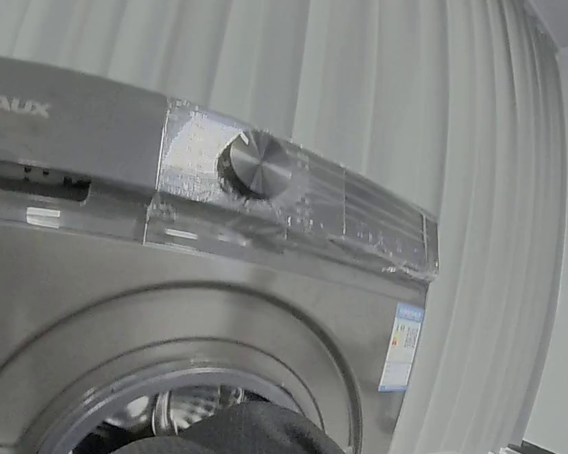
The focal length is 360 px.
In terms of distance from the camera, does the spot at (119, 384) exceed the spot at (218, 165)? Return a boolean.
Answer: False
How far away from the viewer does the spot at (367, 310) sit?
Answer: Approx. 0.388m
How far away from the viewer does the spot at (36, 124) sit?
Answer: Approx. 0.210m
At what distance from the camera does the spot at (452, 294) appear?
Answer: Approx. 1.249m
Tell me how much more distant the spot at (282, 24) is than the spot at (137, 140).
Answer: Approx. 0.642m
